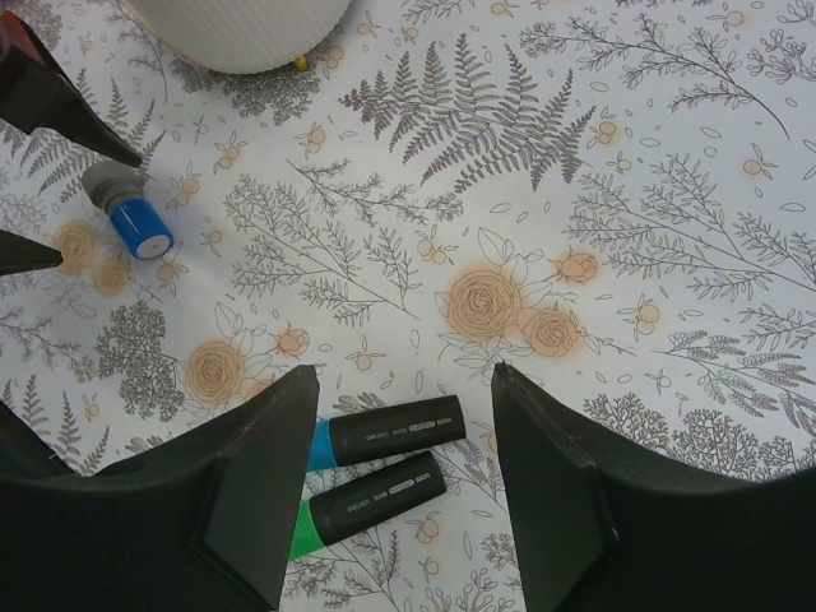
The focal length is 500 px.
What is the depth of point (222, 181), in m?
0.334
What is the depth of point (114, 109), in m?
0.362
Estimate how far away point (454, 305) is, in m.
0.289
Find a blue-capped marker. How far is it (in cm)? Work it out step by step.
Location: (111, 185)
Endpoints: (96, 164), (164, 251)
Apparent size = sqrt((164 - 96)^2 + (251 - 164)^2) = 110 px
Actual size: about 6.8 cm
Distance from the camera = focal length * actual size / apparent size = 500 * 6.8 / 110 = 30.9 cm
